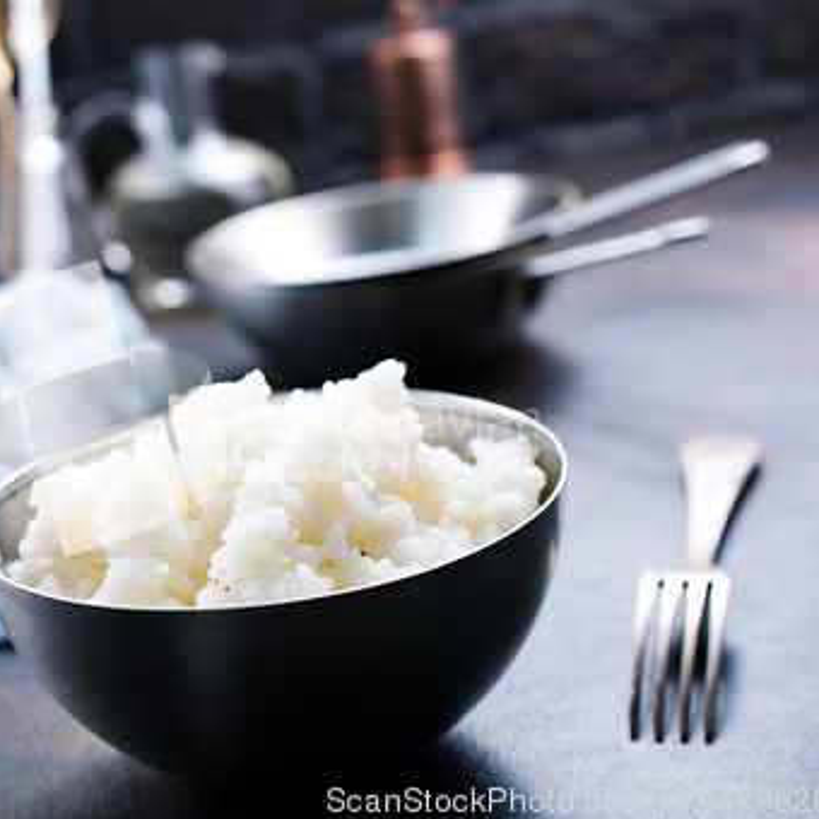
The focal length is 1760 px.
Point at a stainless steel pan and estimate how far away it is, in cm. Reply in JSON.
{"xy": [422, 261], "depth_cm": 58.7}
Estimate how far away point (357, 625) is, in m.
0.364
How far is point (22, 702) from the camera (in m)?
0.463
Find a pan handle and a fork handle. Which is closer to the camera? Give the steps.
Pan handle: at (663, 184), depth ≈ 60.0 cm
Fork handle: at (714, 487), depth ≈ 49.7 cm
Comparison: 49.7 < 60.0
Closer to the camera: fork handle
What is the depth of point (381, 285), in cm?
58.4
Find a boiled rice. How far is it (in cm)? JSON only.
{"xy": [270, 502], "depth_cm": 37.8}
